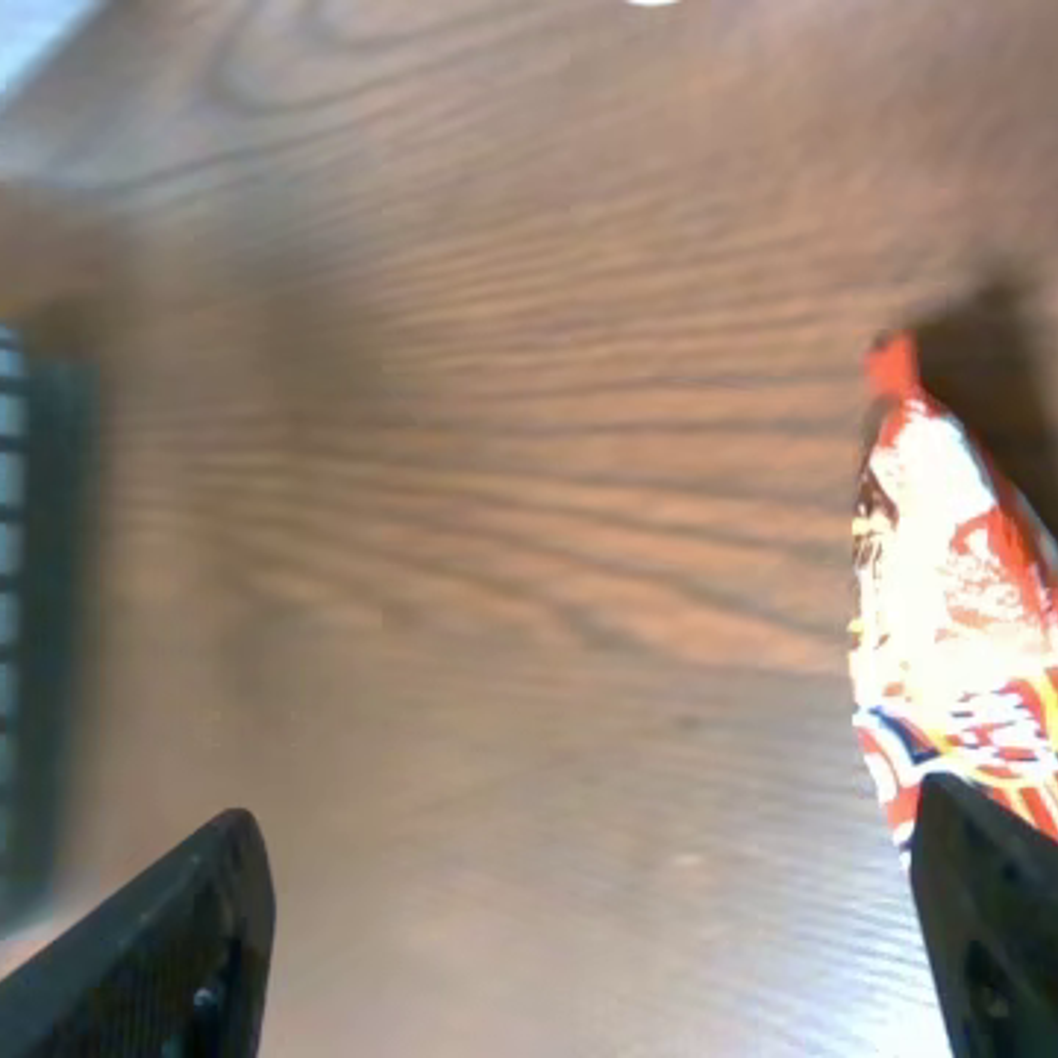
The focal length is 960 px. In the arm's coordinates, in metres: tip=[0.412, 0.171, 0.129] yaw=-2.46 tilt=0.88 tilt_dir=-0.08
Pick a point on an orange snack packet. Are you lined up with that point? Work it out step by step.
Orange snack packet: pixel (985, 659)
Where the gripper would land if lowered vertically: (972, 769)
Gap right in the image ≈ 0.003 m
Gap up in the image ≈ 0.021 m
Image right, in the arm's axes = (cos(yaw), sin(yaw)) = (cos(-2.46), sin(-2.46)) = (-0.777, -0.630)
Image up, in the arm's axes = (-sin(yaw), cos(yaw)) = (0.630, -0.777)
Move = gap right × image right + gap up × image up = 0.003 × (-0.777, -0.630) + 0.021 × (0.630, -0.777) = (0.011, -0.018) m
Goal = tip + move = (0.412, 0.171) + (0.011, -0.018) = (0.423, 0.153) m
Length of the move = √(0.011² + (-0.018)²) = 0.021 m
Lined up (within 0.02 m)? 0.021 ≥ 0.02, so no
